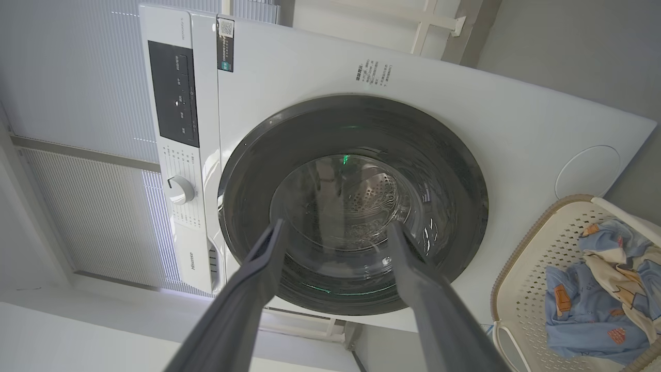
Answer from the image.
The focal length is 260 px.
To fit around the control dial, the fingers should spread 2.0 inches.
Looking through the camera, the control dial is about 17.3 inches away.
